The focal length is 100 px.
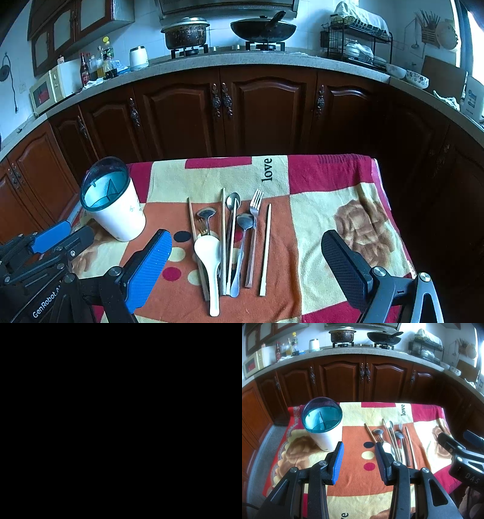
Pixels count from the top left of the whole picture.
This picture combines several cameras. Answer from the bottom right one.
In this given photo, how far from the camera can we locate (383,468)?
0.079 m

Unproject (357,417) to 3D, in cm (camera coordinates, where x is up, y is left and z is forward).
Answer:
(1.6, 2.4, 41.7)

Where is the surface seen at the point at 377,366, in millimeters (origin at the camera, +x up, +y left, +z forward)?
(417, -111, 672)

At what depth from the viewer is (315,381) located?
27.59 inches

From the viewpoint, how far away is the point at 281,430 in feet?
3.157

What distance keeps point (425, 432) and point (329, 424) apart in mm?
409

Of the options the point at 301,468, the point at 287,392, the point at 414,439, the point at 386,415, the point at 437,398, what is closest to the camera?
the point at 301,468

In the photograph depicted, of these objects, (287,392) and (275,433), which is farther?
(275,433)

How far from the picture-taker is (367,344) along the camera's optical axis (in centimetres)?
94.8

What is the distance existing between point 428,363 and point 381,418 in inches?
28.36

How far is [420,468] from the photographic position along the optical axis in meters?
0.270

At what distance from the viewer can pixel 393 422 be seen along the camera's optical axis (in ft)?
1.394

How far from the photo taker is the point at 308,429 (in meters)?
0.227

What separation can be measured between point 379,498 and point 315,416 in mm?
315

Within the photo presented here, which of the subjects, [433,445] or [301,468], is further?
[433,445]

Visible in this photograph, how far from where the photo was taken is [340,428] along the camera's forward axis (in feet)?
0.909

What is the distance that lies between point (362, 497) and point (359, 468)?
0.089 meters
